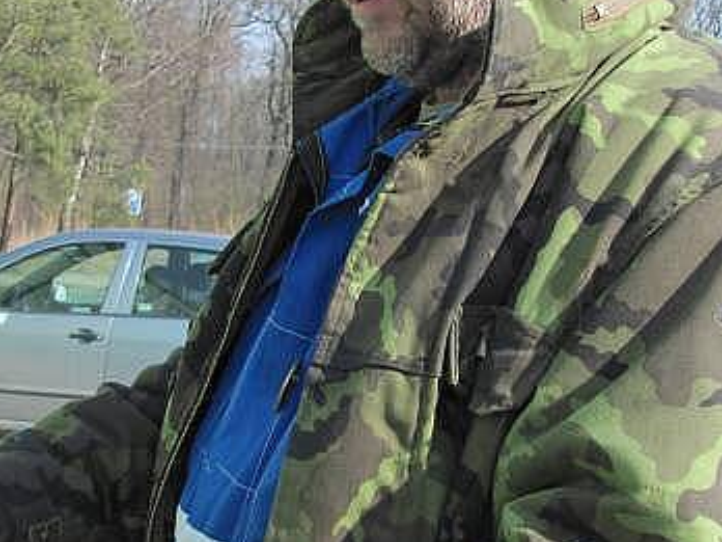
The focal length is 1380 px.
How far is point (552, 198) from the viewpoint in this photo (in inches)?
50.3

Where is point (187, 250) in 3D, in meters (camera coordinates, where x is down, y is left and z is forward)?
(-0.14, 1.20, 9.46)

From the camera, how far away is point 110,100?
4328 cm

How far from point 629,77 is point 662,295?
260mm

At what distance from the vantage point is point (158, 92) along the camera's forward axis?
5222cm

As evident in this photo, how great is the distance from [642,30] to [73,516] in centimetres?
100

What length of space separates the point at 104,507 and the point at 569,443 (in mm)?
936

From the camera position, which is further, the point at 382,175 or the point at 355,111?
the point at 355,111

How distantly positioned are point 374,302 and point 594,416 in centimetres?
25

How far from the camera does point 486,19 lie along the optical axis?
1458 mm

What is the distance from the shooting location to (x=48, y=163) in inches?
1610

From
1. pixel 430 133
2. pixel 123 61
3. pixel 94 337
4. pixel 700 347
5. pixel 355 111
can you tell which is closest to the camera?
pixel 700 347

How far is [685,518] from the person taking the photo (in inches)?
43.2

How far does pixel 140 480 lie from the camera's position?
1.91 m

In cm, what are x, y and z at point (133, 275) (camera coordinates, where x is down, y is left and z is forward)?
(3, 158, 950)

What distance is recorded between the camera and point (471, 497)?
125 cm

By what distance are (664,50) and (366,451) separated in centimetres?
50

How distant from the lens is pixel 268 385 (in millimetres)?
1467

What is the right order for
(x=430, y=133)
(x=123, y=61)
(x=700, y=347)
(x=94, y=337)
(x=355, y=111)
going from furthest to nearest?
(x=123, y=61)
(x=94, y=337)
(x=355, y=111)
(x=430, y=133)
(x=700, y=347)

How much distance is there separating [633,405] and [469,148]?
0.32 m

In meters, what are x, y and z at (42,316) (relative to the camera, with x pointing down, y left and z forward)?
(0.32, 2.22, 9.49)

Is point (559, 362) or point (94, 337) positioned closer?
point (559, 362)

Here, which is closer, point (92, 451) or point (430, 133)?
point (430, 133)
